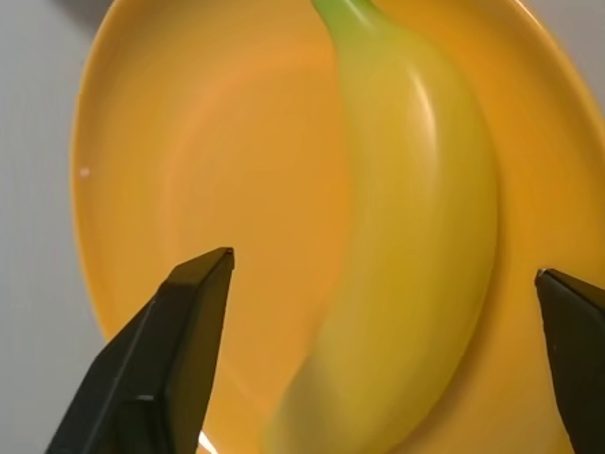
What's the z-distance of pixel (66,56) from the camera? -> The depth is 227 mm.
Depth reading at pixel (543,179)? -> 120 mm, roughly.
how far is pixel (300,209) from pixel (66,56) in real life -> They're about 130 mm apart.
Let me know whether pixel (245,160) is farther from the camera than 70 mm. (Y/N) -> Y.
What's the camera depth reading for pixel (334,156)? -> The depth is 155 mm.
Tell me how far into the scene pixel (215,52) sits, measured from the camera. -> About 172 mm.
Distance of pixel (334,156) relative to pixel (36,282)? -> My estimate is 201 mm.
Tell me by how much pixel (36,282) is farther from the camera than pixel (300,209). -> Just about 118 mm.
